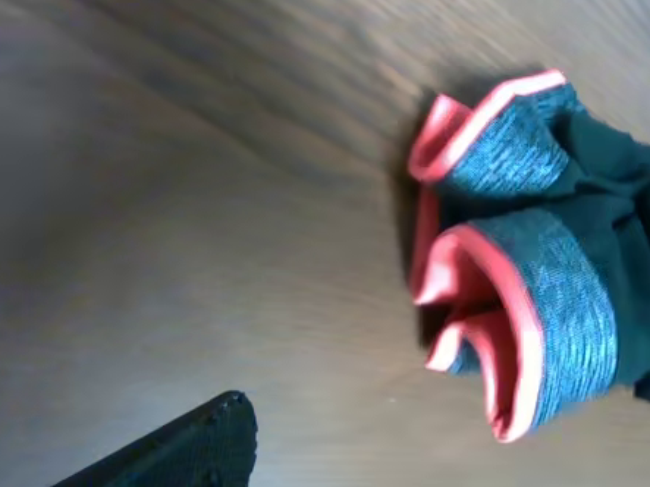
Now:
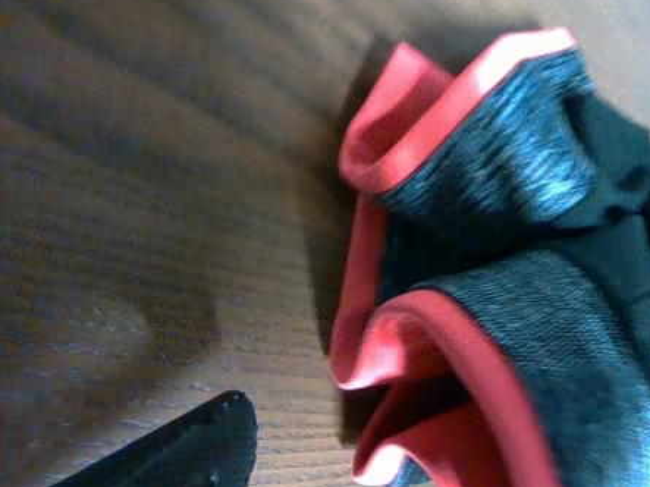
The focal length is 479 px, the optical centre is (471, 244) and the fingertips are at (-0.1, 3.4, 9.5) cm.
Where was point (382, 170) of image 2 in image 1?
[433, 169]
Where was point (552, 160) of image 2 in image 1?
[537, 154]
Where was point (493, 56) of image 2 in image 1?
[496, 96]
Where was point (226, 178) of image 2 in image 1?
[345, 181]
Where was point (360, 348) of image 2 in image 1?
[425, 272]
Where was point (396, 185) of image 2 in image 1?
[443, 176]
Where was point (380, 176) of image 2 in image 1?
[432, 172]
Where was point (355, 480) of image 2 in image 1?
[428, 366]
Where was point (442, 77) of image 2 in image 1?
[467, 111]
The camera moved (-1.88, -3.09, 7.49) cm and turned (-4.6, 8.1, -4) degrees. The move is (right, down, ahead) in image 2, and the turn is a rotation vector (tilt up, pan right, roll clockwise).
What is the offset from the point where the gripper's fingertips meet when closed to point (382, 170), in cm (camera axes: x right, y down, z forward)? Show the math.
Same point in image 1: (433, 169)
Lens distortion: small
Without the rotation = (433, 169) rotated by (4.6, -8.1, 4) degrees = (369, 122)
Disparity in y = 122 − 170 = -48 px
Pixels from centre = 122 − 244 = -122 px
Depth = (focal length × move down − pixels from centre × move ahead) / disparity = (479 × (-3.09) − (-122) × 7.49) / (-48) = (-1480.11 − (-913.78)) / (-48) = -566.33 / (-48) = 11.8 cm
Right of the camera = (x − centre x) × depth / focal length = (382 − 471) × 11.8 / 479 = -2.2 cm
Down from the camera = (y − centre y) × depth / focal length = (170 − 244) × 11.8 / 479 = -1.8 cm
Offset = (right, down, depth) − fingertips = (-2.2, -1.8, 11.8) − (-0.1, 3.4, 9.5) = (-2.1, -5.2, 2.3) cm
Would the fingertips close on that exact spot? no
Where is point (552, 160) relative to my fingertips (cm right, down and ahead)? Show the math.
Same point in image 1: (537, 154)
Lens distortion: small
Without the rotation = (537, 154) rotated by (4.6, -8.1, 4) degrees = (477, 117)
Disparity in x = 477 − 552 = -75 px
Pixels from centre = 477 − 471 = 6 px
Depth = (focal length × move right − pixels from centre × move ahead) / disparity = (479 × (-1.88) − 6 × 7.49) / (-75) = (-900.52 − 44.94) / (-75) = -945.46 / (-75) = 12.6 cm
Right of the camera = (x − centre x) × depth / focal length = (552 − 471) × 12.6 / 479 = 2.1 cm
Down from the camera = (y − centre y) × depth / focal length = (160 − 244) × 12.6 / 479 = -2.2 cm
Offset = (right, down, depth) − fingertips = (2.1, -2.2, 12.6) − (-0.1, 3.4, 9.5) = (2.2, -5.6, 3.1) cm
Would the fingertips close on that exact spot? no
